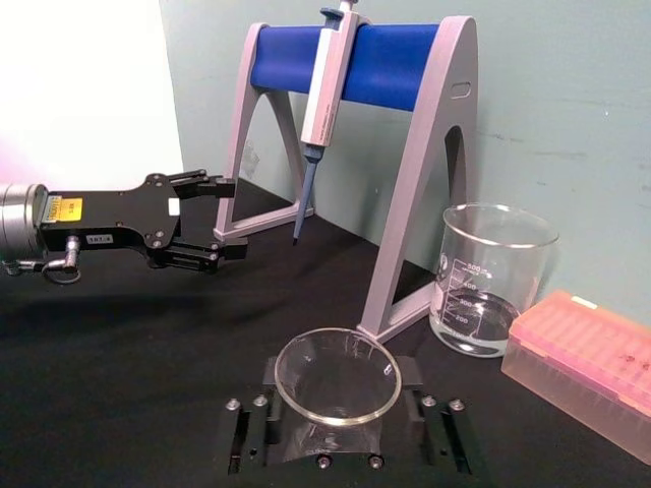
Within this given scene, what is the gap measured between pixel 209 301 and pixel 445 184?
291 millimetres

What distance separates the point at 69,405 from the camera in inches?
11.94

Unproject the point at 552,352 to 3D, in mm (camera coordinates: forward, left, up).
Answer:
(307, -178, -84)

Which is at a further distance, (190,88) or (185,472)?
(190,88)

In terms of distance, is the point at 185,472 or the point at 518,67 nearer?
the point at 185,472

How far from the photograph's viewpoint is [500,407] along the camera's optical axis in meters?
0.31

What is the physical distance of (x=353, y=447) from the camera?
5.39 inches

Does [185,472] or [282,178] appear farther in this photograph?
[282,178]

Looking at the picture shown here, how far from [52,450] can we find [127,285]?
0.692ft

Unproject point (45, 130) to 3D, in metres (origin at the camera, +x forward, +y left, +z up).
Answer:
(0.848, 0.593, 0.243)

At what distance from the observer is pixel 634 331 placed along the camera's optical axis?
0.32 meters

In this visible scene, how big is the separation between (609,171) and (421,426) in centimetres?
30.4

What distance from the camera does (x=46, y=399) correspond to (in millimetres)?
308

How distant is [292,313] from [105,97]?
77.4 cm

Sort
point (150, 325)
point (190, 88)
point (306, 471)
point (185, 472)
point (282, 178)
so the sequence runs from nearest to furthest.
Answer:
point (306, 471) < point (185, 472) < point (150, 325) < point (282, 178) < point (190, 88)

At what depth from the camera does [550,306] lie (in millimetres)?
345

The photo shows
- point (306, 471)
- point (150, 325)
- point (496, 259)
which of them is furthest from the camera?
point (150, 325)

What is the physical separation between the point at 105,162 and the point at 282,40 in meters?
0.68

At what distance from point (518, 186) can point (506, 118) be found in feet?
0.22

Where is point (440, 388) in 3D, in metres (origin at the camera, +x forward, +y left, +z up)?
(0.330, -0.098, -0.120)

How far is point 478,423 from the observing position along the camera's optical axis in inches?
11.80

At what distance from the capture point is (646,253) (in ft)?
1.06

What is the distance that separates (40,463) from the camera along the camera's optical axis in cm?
26.1
